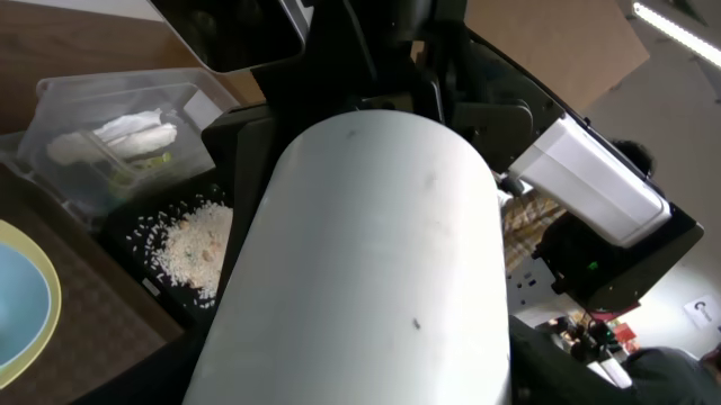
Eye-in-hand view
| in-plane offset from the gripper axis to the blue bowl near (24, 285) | 283 millimeters left, 123 millimeters down. |
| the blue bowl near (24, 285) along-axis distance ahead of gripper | 170 millimeters. |
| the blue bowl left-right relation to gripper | Left. |
